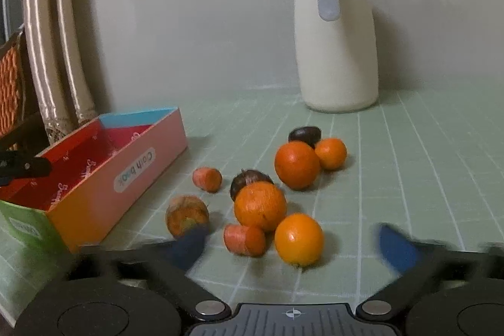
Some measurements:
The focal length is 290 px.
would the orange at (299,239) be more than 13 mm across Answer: yes
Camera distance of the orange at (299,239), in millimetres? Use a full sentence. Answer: Relative to the camera, the orange at (299,239) sits at a depth of 164 mm.
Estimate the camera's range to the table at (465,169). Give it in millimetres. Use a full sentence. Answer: Along the camera's viewing axis, the table at (465,169) is 244 mm out.
